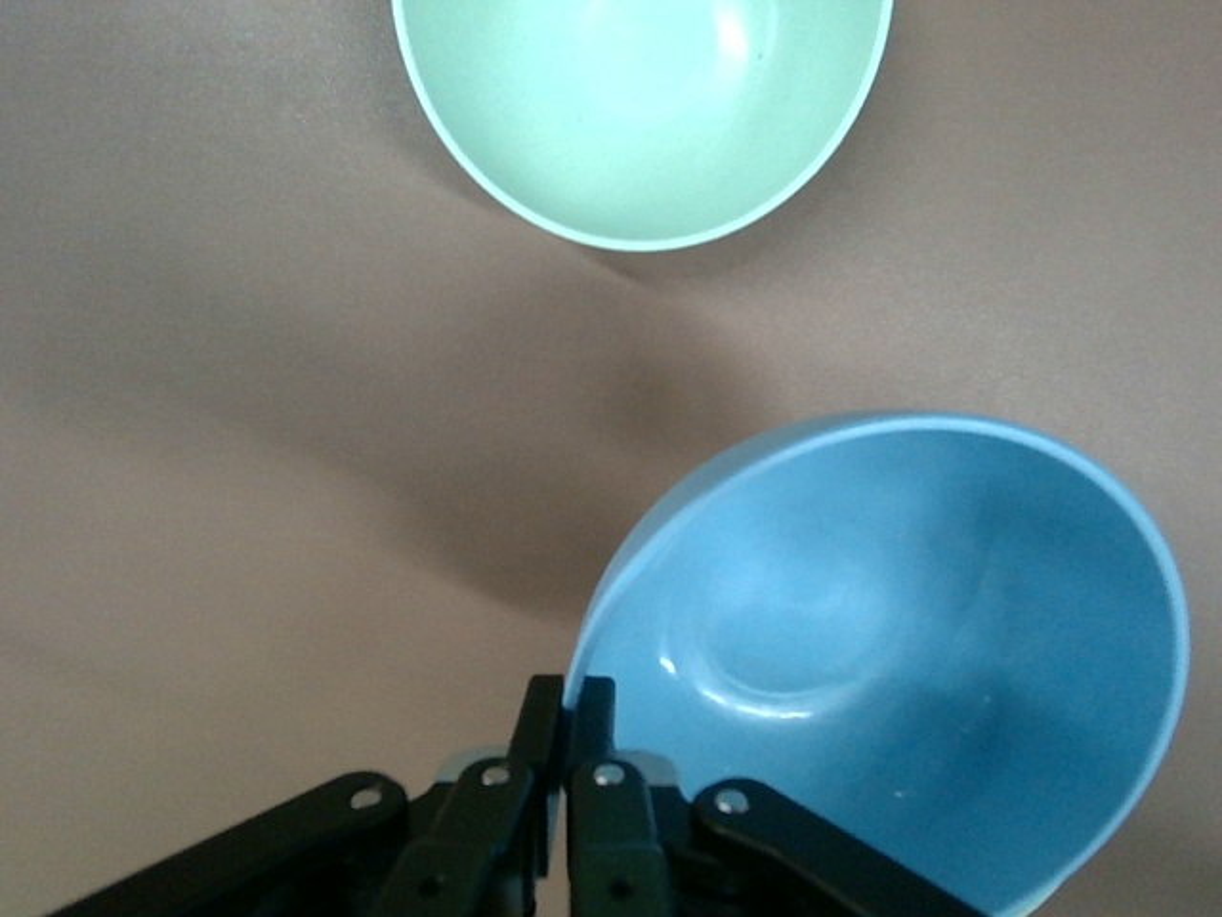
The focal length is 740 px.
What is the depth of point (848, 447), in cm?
17.1
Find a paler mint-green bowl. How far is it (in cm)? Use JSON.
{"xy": [634, 125], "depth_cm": 25.0}
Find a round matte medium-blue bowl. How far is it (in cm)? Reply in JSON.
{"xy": [909, 621], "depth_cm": 19.6}
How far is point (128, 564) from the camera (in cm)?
29.7
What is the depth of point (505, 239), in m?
0.264
